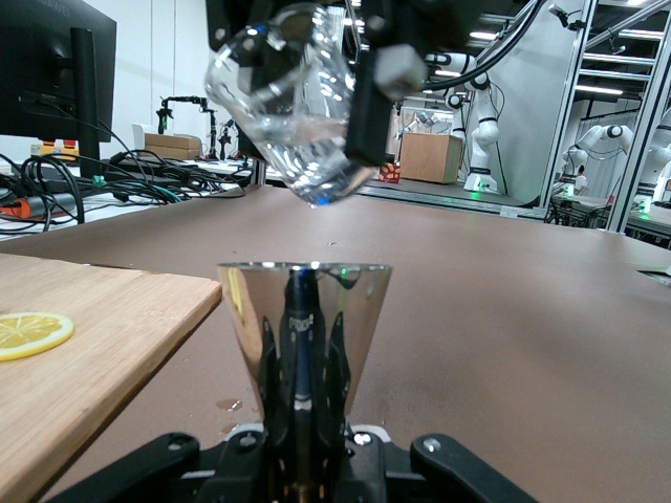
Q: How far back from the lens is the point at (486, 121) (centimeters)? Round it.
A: 240 cm
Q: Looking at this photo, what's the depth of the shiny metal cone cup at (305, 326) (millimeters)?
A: 100 mm
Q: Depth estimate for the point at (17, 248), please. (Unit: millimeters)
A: 453 mm
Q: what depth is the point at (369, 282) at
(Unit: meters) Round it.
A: 0.11 m
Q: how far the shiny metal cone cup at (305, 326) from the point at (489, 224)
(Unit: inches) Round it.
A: 44 in
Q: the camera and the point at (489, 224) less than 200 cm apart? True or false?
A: true
